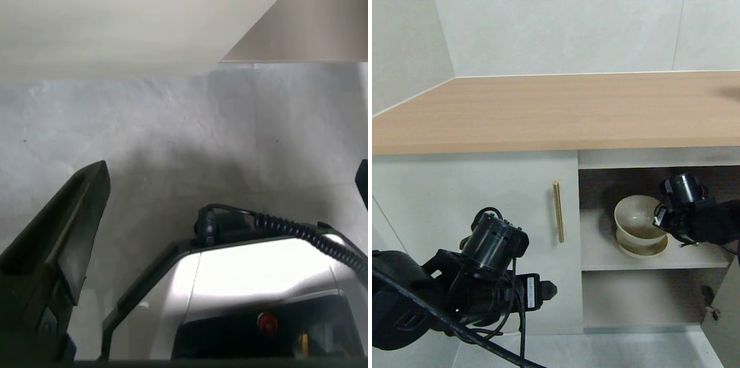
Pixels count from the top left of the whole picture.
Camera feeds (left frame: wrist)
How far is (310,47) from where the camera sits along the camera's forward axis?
542 mm

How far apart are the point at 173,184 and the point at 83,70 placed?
311 mm

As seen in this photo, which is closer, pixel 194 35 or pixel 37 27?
pixel 37 27

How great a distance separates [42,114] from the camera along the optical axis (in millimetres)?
609

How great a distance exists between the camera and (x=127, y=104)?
62.9 cm

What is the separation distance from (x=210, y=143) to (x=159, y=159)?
0.105m

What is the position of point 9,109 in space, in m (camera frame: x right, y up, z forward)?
(-0.302, 0.128, 0.601)

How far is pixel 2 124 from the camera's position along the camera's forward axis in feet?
1.974

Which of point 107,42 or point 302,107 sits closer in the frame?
point 107,42

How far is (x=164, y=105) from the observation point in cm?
64.0

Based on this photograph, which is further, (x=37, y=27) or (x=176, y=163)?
(x=176, y=163)

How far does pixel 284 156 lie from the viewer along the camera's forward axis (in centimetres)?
69.1

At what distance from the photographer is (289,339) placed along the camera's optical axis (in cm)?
46.7

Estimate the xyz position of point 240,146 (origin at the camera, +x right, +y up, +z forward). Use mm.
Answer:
(116, 76, 674)

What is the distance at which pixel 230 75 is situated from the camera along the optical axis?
2.144 feet

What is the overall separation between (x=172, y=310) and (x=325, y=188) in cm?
45.4

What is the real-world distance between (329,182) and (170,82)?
0.403 meters
